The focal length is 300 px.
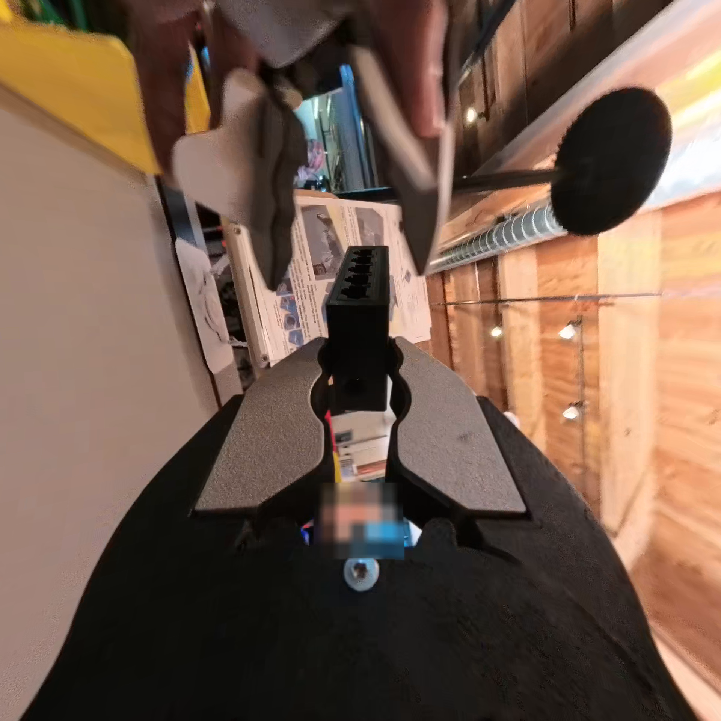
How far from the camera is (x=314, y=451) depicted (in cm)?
7.5

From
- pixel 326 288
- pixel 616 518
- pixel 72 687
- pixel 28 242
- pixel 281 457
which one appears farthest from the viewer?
pixel 616 518

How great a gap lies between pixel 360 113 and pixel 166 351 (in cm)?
37.7

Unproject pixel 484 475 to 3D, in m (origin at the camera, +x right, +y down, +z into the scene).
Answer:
(0.029, 0.027, 0.070)

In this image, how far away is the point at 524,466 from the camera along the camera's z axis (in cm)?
7.2

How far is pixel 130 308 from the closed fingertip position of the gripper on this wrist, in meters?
0.309

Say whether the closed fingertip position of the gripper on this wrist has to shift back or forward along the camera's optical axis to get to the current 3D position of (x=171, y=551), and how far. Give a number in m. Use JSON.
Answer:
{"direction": "back", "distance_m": 0.089}

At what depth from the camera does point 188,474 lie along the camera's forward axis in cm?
7.0

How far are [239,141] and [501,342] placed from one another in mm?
4715

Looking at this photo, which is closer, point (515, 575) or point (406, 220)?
point (515, 575)

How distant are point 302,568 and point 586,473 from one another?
4.221 m

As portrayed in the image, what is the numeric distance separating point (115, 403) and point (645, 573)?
13.753 feet

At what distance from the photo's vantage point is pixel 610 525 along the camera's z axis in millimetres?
2672

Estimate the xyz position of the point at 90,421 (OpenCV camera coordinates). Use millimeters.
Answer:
(-214, 48, 240)

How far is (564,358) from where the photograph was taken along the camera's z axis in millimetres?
3278

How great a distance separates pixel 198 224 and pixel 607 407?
3036 millimetres

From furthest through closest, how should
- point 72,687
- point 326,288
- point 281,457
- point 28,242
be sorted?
point 326,288 → point 28,242 → point 281,457 → point 72,687

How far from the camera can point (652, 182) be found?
85.6 centimetres

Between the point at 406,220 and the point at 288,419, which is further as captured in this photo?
the point at 406,220

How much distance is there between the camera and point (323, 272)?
539 millimetres

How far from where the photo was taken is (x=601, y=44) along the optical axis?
7.587 feet

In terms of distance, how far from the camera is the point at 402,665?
0.041 meters

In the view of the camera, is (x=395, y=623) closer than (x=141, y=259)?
Yes

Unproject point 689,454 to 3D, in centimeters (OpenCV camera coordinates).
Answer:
(248.5, 70.8, 228.7)

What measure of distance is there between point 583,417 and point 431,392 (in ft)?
12.779

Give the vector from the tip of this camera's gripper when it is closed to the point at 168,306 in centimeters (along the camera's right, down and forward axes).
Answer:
(-26.1, -6.5, 26.5)

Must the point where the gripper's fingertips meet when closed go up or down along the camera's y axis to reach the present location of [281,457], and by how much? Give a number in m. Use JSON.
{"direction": "down", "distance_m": 0.032}
